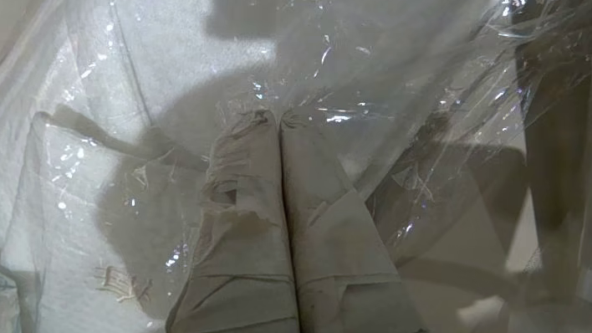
### Of the surface at column 186, row 0 and the surface at column 140, row 299, which one is farther from the camera?
the surface at column 140, row 299

### How far is the surface at column 175, row 256 from me, looking through this camera, in mm? A rough figure will do.
approx. 159 mm

### what is distance of the surface at column 142, row 217 to the camera
(Unit: mm) A rough figure will do.
approx. 155 mm

### For this image, determine the depth of the surface at column 129, row 159. (Unit: mm) A rough figure will do.
approx. 149 mm

### Give an estimate of the distance between the surface at column 186, row 0 and the surface at column 140, row 299. (Unit: mm) A rough figure will do.
approx. 93 mm

